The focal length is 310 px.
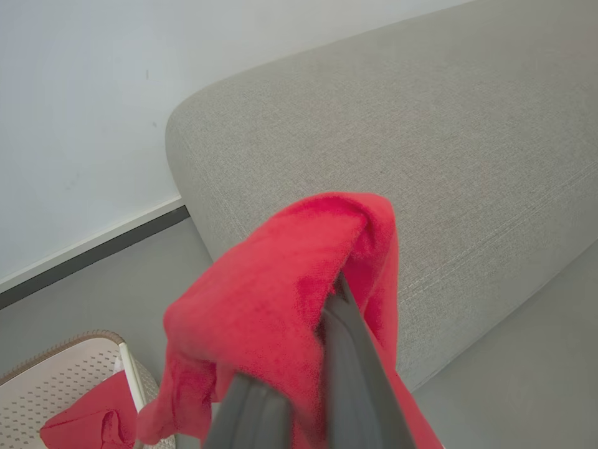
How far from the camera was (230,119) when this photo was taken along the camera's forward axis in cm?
40.9

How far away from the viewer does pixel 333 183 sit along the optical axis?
0.29 m

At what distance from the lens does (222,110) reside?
42.9cm

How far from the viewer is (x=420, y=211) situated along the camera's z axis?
0.26 m

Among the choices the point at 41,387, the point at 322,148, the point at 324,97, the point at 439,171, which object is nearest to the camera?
the point at 439,171

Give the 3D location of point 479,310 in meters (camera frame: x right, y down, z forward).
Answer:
(0.165, 0.078, 0.267)

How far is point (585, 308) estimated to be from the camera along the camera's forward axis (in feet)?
1.59

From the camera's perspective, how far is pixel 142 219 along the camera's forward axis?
0.73m

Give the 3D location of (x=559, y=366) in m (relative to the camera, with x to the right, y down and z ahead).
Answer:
(0.403, 0.221, 0.435)

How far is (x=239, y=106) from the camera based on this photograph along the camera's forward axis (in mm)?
421

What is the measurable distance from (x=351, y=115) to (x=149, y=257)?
560mm

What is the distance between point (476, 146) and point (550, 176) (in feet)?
0.24

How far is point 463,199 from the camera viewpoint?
0.856 ft

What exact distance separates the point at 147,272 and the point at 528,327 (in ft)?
2.41

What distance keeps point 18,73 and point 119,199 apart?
10.71 inches

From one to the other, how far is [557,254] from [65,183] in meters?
0.79

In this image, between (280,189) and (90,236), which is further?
(90,236)

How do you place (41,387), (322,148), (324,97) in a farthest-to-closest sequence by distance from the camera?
(41,387), (324,97), (322,148)

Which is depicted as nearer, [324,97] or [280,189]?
[280,189]

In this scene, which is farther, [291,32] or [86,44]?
[291,32]

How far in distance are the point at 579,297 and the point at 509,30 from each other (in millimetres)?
469

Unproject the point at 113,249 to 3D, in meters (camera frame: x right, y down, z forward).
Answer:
(-0.424, 0.057, 0.727)

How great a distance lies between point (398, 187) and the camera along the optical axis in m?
0.27
